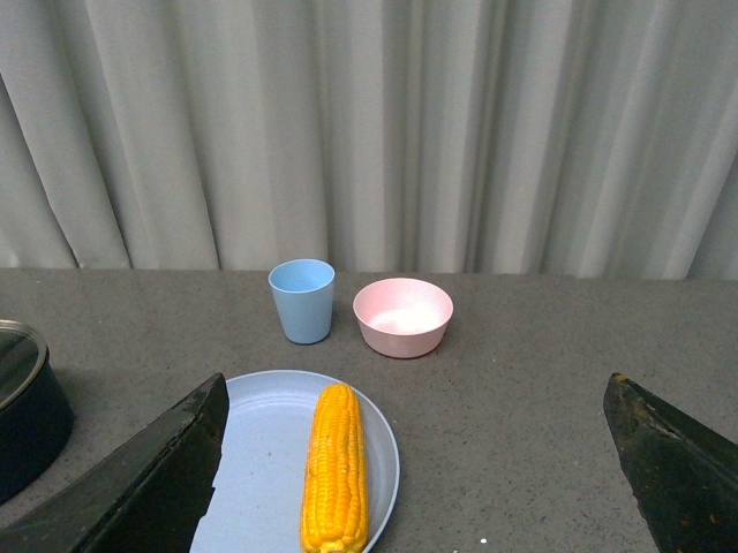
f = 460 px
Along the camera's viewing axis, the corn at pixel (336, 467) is 34.6 cm out.
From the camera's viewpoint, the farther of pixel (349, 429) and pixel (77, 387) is pixel (77, 387).
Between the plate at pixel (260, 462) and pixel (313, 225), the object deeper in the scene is pixel (313, 225).
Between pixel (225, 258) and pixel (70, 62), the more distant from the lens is pixel (225, 258).
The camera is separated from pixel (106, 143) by 63.4 cm.
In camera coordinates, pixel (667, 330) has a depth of 57.6 cm.
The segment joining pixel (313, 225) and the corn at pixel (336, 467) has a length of 40.8 cm.
